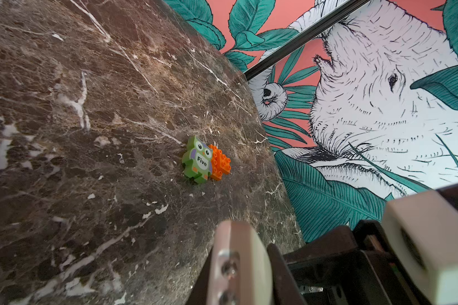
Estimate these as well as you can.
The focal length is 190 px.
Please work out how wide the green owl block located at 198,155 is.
about 2.0 in

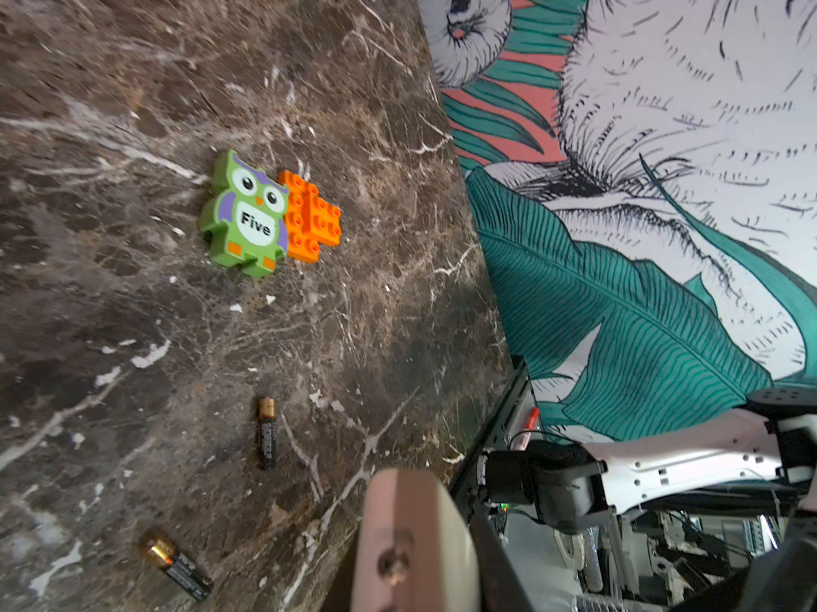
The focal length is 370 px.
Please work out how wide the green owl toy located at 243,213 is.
about 2.0 in

